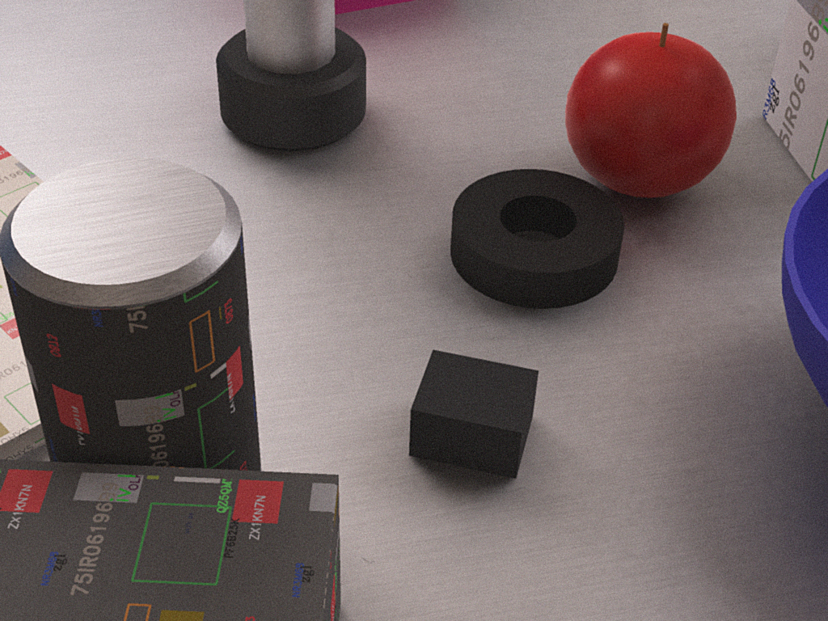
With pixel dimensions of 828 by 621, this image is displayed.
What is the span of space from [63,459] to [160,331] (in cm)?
6.7

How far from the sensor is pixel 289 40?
0.560 m

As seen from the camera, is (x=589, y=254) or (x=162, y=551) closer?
(x=162, y=551)

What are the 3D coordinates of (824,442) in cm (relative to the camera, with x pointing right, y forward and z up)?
(14.9, 45.4, -4.8)

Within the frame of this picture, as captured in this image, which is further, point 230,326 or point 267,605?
point 230,326

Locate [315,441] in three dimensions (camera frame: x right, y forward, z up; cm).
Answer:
(-3.5, 44.7, -4.7)

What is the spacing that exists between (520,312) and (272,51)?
17.1cm

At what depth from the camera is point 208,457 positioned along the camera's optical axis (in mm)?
371

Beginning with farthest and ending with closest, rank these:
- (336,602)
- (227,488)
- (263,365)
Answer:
1. (263,365)
2. (336,602)
3. (227,488)

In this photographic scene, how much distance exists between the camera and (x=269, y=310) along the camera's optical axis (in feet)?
1.642

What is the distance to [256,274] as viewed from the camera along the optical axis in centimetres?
51.7

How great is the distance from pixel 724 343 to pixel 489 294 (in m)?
0.095

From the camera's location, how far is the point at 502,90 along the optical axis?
63.2 cm

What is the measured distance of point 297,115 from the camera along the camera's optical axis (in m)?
0.569

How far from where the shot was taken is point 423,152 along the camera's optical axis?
0.588 metres

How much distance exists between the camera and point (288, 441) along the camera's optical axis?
44.7 cm

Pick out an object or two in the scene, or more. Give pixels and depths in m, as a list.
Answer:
- can [135, 316]: 0.325 m

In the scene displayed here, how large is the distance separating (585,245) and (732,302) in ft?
0.214
